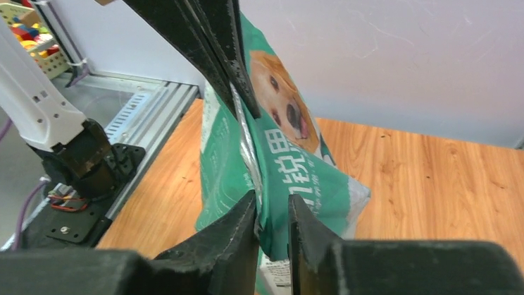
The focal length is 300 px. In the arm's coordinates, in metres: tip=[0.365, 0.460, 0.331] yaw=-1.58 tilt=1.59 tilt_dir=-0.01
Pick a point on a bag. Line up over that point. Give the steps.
Bag: pixel (287, 167)
Spot straight below the gripper: (273, 198)
Error right in the image ≈ 0.008 m
Error up in the image ≈ 0.024 m
Image right, in the arm's axes = (cos(yaw), sin(yaw)) = (cos(-1.58), sin(-1.58)) = (-0.009, -1.000)
Image up, in the arm's axes = (-sin(yaw), cos(yaw)) = (1.000, -0.009)
Move = error right * image right + error up * image up = 0.008 * (-0.009, -1.000) + 0.024 * (1.000, -0.009) = (0.024, -0.008) m
New position = tip + move = (0.365, 0.460) + (0.024, -0.008) = (0.389, 0.452) m
Distance to move = sqrt(0.024^2 + (-0.008)^2) = 0.025 m
Lined up already (within 0.02 m)? 0.025 >= 0.02, so no
